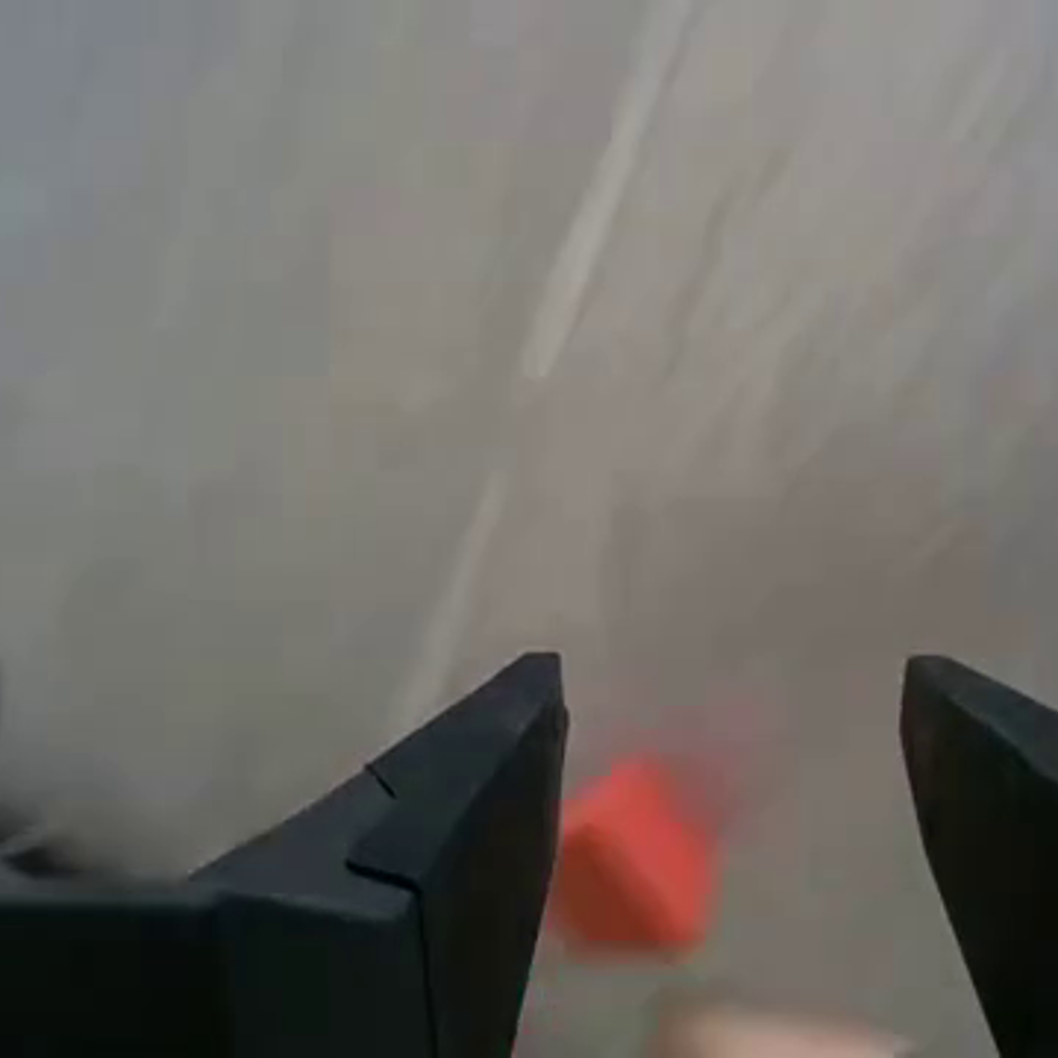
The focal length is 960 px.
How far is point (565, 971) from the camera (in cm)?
21.7
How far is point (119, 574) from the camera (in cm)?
23.0
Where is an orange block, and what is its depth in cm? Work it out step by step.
Pixel: (633, 877)
Edge pixels: (631, 762), (631, 953)
Span in pixels = 953 - 762 = 191 px
True span ≈ 4.0 cm
Depth = focal length · true span / span in pixels = 960 · 4.0 / 191 = 20.1 cm
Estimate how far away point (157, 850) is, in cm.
23.5
